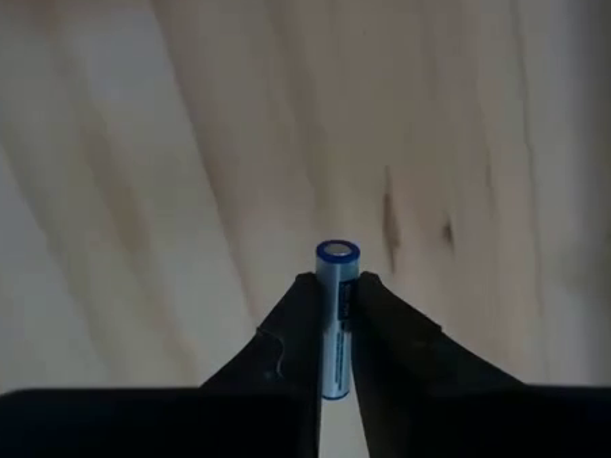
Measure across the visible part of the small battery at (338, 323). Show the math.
Actual size: about 3.7 cm
Edges: (338, 240), (338, 399)
Apparent size = 399 - 240 = 159 px
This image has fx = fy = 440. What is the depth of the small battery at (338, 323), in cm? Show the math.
Distance from the camera = focal length * actual size / apparent size = 440 * 3.7 / 159 = 10.2 cm
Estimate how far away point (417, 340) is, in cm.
7.0
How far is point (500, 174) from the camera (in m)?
0.140
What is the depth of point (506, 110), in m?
0.134
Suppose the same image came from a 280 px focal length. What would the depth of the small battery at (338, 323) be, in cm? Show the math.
Distance from the camera = focal length * actual size / apparent size = 280 * 3.7 / 159 = 6.5 cm
